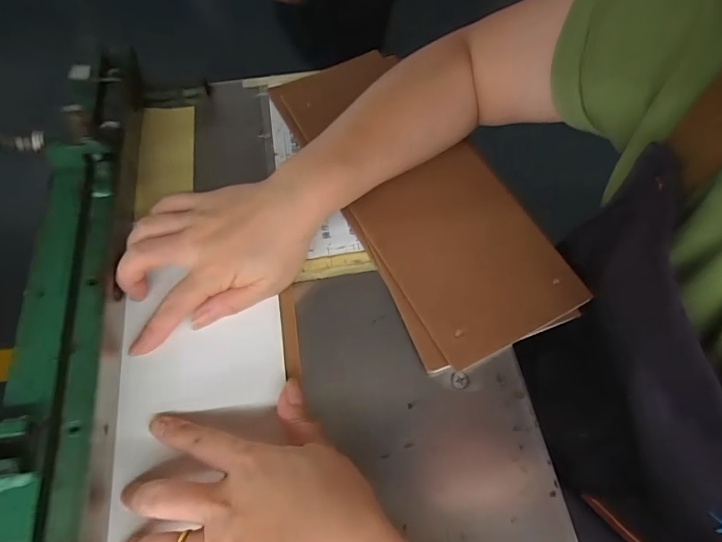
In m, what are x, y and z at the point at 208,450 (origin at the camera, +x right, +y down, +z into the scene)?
(-0.088, 0.103, 0.247)

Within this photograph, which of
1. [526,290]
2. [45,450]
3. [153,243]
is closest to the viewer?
[45,450]

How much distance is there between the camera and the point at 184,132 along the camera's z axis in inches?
15.54

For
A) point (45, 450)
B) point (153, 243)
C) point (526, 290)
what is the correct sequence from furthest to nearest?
point (526, 290), point (153, 243), point (45, 450)

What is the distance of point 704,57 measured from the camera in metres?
0.20

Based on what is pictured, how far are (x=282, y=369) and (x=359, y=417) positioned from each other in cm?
6.2

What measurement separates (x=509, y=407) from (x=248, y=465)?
0.17 m

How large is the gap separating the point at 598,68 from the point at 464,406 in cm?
22.0

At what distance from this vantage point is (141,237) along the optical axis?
29.1 cm

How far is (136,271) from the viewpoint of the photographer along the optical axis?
0.28 meters

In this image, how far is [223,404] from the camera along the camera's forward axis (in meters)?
0.28

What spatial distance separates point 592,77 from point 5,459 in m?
0.38

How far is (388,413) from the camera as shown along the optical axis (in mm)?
284

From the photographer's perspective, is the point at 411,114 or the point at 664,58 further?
the point at 411,114

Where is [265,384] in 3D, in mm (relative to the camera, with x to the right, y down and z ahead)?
(-65, 77, 291)

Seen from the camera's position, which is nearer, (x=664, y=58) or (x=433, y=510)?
(x=664, y=58)

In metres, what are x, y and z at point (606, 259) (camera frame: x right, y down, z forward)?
(0.167, -0.008, 0.292)

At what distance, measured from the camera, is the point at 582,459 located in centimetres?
37.6

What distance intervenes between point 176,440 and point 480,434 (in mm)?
191

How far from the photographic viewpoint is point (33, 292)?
271 mm

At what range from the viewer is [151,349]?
0.972 ft

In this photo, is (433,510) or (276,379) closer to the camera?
(433,510)

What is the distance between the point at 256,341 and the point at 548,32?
28.7 centimetres
